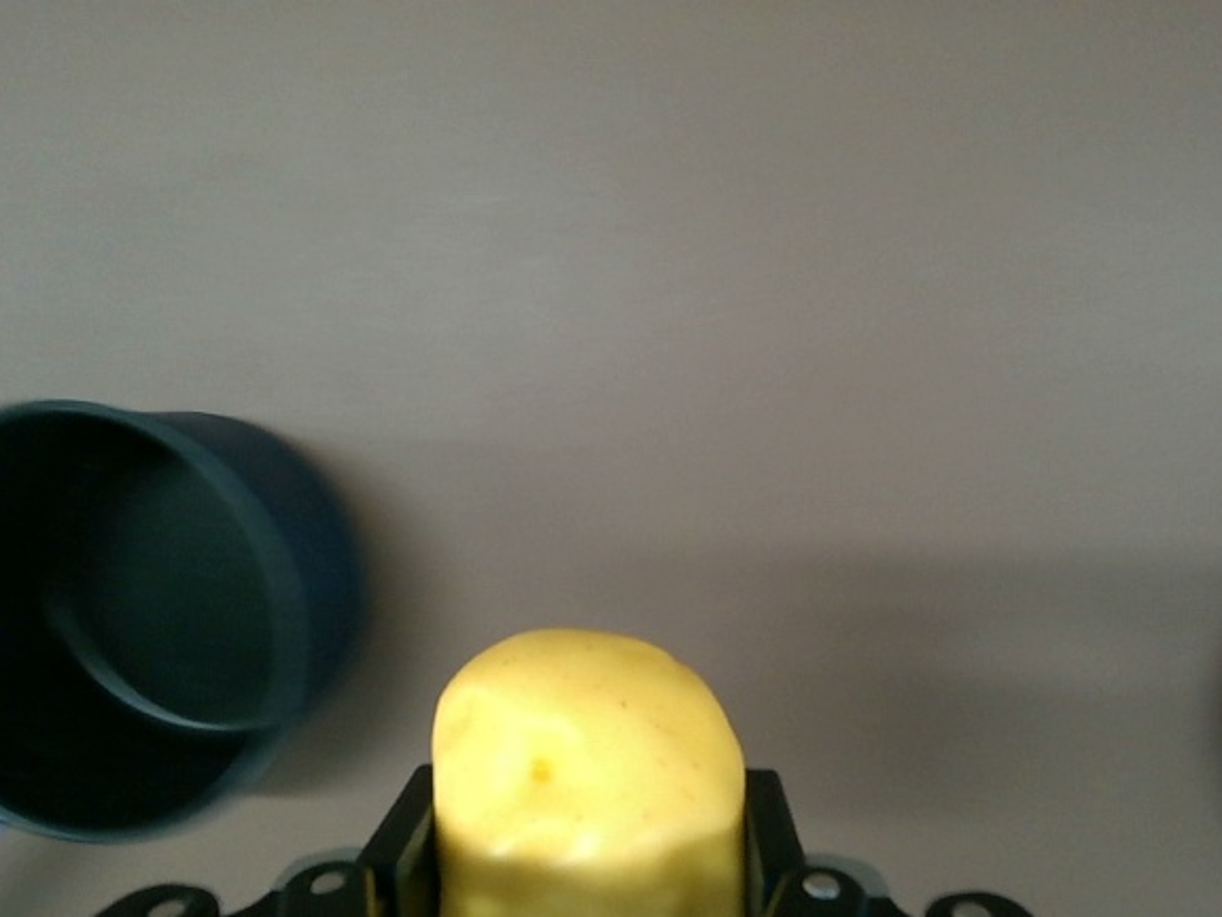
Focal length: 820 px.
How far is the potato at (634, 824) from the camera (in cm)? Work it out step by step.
Actual size ≈ 5.0 cm
Edge pixels: (438, 824), (741, 824)
Apparent size = 741 − 438 = 303 px
Depth = focal length × actual size ÷ apparent size = 820 × 5.0 ÷ 303 = 13.5 cm
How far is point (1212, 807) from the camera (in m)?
0.37
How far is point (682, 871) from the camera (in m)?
0.13
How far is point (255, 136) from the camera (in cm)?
36.1
